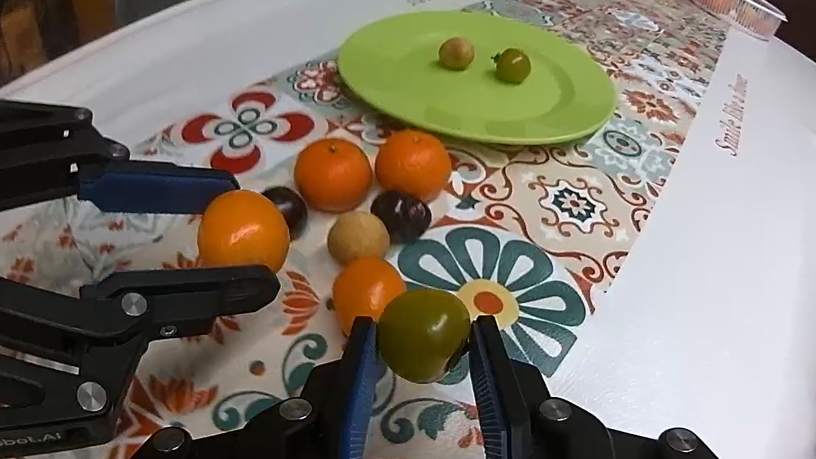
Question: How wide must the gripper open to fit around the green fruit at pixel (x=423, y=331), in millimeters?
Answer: Edge to edge, the green fruit at pixel (x=423, y=331) spans 25 mm.

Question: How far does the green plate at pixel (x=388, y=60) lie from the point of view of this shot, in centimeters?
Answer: Along the camera's viewing axis, the green plate at pixel (x=388, y=60) is 33.0 cm out.

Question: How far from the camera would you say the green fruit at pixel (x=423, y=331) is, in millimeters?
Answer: In camera coordinates, the green fruit at pixel (x=423, y=331) has a depth of 112 mm.

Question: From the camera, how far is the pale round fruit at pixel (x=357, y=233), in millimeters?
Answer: The estimated depth of the pale round fruit at pixel (x=357, y=233) from the camera is 181 mm.

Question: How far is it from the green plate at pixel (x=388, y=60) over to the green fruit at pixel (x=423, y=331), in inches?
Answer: The green plate at pixel (x=388, y=60) and the green fruit at pixel (x=423, y=331) are 10.6 in apart.

